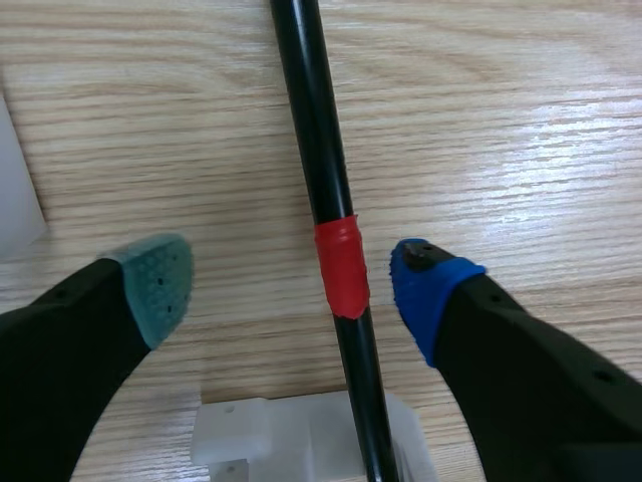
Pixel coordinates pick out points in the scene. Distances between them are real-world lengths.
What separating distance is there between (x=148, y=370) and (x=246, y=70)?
4.63 inches

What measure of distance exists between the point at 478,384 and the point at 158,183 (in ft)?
0.366

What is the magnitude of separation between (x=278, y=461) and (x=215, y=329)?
5.4cm

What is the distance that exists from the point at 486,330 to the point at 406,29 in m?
0.094

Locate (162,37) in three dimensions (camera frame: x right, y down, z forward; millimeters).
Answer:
(-48, -59, 114)

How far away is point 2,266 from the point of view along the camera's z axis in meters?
0.130

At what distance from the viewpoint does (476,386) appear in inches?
3.67

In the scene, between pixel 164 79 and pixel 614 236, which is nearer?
pixel 164 79

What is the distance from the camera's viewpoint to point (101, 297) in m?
0.093

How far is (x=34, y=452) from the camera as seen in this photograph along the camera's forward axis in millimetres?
75

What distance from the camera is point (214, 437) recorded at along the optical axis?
5.75 inches

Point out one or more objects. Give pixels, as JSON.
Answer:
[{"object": "red tape band", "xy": [341, 267]}]

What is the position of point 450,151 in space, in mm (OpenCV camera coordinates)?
(44, -31, 139)

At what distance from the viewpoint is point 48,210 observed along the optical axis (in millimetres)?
126

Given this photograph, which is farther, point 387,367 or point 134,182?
point 387,367

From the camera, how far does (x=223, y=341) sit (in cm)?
15.4

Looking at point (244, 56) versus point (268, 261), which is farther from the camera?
point (268, 261)

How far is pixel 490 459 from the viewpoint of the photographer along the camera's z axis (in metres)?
0.091
